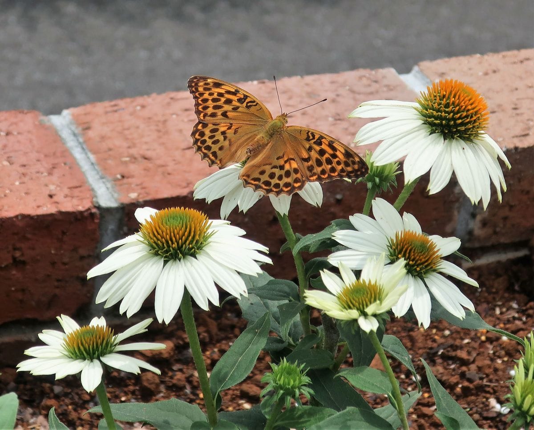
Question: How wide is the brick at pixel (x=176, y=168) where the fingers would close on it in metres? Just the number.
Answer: 0.107

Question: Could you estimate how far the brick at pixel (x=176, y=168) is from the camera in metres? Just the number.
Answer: 0.603

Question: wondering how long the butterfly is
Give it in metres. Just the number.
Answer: 0.076

